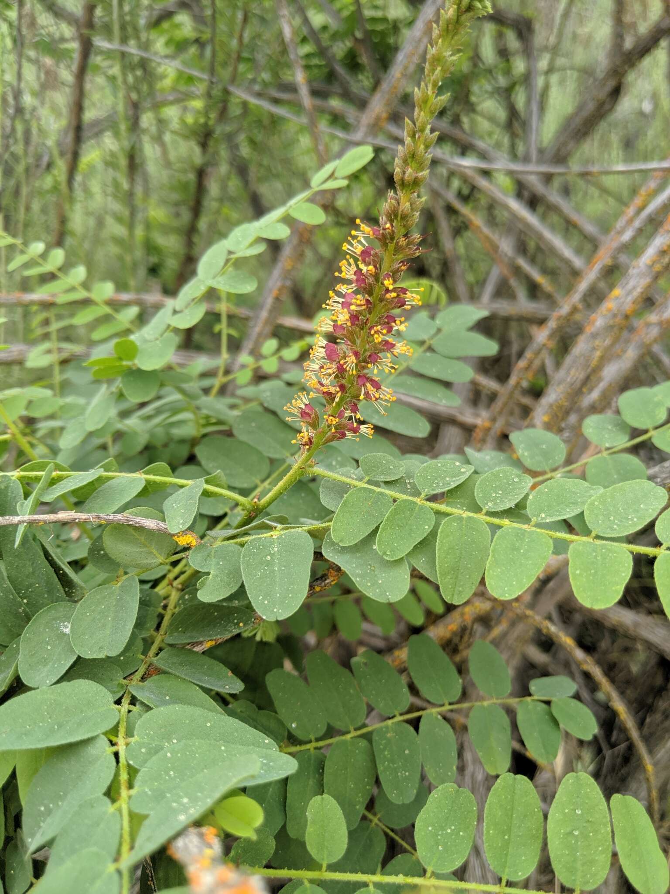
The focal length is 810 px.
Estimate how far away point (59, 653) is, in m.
0.21
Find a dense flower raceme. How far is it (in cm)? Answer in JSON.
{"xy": [357, 336], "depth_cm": 21.2}
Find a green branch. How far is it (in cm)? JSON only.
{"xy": [416, 714], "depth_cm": 26.0}
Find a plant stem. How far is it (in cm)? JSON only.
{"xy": [122, 737], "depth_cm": 18.9}
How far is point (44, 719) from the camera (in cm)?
18.8
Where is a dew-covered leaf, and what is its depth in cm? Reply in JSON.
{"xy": [513, 827], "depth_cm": 21.2}
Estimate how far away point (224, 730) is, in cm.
18.9
